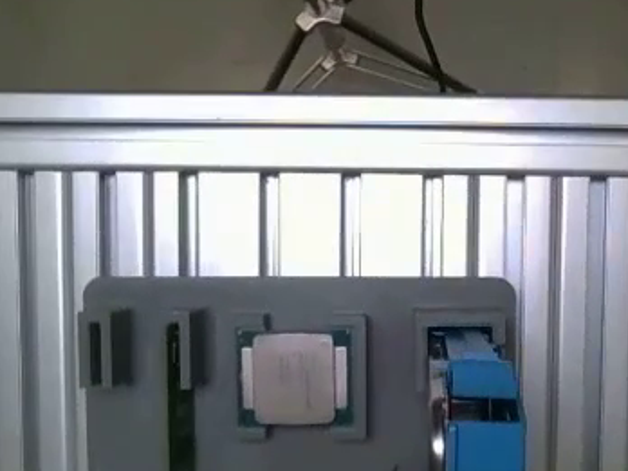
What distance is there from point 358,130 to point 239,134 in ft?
0.188

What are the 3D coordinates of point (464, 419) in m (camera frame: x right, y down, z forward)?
(0.040, 0.049, 0.185)

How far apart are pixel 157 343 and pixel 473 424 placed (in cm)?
19.7

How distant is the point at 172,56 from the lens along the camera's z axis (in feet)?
3.966

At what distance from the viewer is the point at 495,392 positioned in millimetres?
194

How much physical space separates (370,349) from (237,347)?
2.44 inches

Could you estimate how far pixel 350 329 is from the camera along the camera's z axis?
0.330m

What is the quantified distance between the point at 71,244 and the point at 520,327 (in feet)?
0.728

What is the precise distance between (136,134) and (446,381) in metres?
0.222

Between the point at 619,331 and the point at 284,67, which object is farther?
the point at 284,67

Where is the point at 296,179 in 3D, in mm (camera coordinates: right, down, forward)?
(-7, -26, 354)

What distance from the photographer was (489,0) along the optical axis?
114.3 centimetres

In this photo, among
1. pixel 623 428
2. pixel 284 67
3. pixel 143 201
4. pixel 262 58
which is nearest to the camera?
pixel 623 428

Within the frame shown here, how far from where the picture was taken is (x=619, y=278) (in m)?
0.330

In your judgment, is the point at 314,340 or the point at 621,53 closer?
the point at 314,340

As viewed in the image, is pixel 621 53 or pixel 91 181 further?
pixel 621 53

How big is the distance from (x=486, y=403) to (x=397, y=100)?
193 mm

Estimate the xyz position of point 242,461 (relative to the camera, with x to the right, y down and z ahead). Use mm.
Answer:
(-34, 108, 341)

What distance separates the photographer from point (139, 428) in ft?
1.140

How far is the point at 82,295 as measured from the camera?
14.09 inches

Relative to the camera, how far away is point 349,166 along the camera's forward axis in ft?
1.148

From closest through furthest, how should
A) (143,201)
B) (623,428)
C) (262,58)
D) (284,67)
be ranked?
(623,428), (143,201), (284,67), (262,58)

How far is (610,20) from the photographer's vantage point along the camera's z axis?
1114 millimetres
